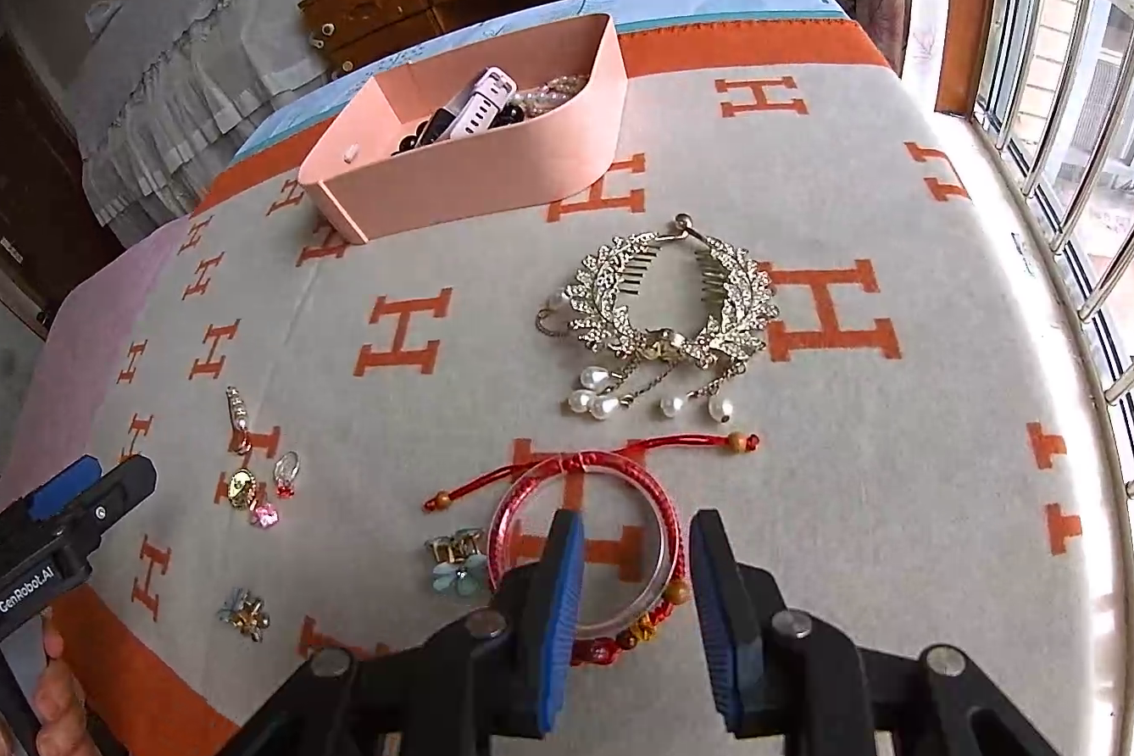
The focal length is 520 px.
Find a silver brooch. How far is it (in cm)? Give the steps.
Location: (739, 293)
Edge pixels: (567, 284), (745, 366)
Size in pixels = sqrt((745 - 567)^2 + (366 - 284)^2) = 196 px
True size: about 7.0 cm
Depth = focal length * true size / size in pixels = 520 * 7.0 / 196 = 18.6 cm
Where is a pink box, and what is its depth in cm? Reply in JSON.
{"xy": [371, 190], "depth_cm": 22.0}
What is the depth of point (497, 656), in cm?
7.2
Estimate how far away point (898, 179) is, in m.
0.195
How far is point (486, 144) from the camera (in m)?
0.198
